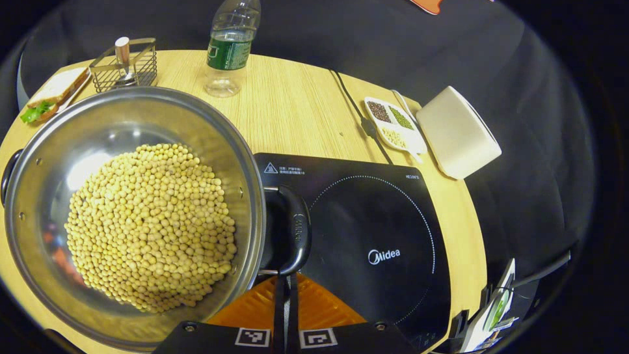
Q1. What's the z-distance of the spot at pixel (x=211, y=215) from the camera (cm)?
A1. ~16.1 cm

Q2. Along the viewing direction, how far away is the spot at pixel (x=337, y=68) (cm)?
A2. ~52.6 cm

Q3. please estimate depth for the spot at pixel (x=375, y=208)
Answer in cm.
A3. ~20.6 cm

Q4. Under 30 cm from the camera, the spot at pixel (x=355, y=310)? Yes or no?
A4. yes

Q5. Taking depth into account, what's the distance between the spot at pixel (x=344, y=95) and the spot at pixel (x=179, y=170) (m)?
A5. ~0.363 m

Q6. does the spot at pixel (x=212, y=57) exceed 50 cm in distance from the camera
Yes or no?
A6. no

